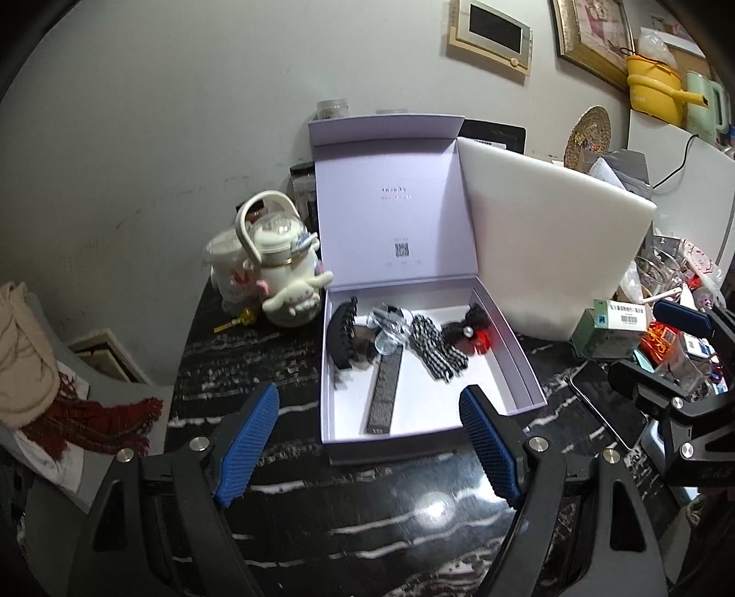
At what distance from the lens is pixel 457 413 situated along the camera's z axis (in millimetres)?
294

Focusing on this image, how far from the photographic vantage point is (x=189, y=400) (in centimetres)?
32.3

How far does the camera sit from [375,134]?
36.0 centimetres

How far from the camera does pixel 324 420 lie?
0.807 ft

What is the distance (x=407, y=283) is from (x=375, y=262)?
0.177ft

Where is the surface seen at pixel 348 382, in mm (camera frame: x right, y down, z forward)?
(-22, 88, 336)

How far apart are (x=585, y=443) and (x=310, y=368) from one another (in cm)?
36.8

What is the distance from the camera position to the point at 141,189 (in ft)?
1.402

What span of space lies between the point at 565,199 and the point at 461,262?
0.181 m

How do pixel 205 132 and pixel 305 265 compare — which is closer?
pixel 305 265

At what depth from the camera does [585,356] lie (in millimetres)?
310

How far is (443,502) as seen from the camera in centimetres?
22.0

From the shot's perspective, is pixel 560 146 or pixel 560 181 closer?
pixel 560 181

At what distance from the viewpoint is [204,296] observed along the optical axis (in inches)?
20.04

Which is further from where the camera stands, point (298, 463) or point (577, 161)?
point (577, 161)

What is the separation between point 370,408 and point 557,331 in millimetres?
293

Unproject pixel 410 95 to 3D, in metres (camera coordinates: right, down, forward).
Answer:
(0.092, -0.447, 0.455)
